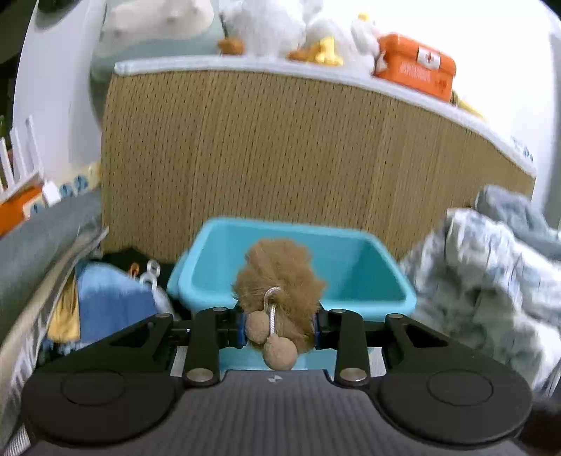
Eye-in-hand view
How far away does point [164, 64] sit from the point where this was shot?
A. 28.2 inches B. 14.6 inches
Answer:
B
What's farther from the viewpoint: point [492, 330] or point [447, 254]?
A. point [492, 330] B. point [447, 254]
Answer:
B
Is point [182, 166] out past 23 inches from the camera?
A. Yes B. No
Answer:
B
Say the depth of point [97, 139].
A. 43.9 inches B. 20.6 inches
Answer:
B
How far apart, point to point, are point [164, 64] and point [182, 166]?
A. 12.5 inches B. 7.9 inches
Answer:
B
Distance of point [110, 234] from camera < 7.8 inches?
A. No B. Yes
Answer:
A
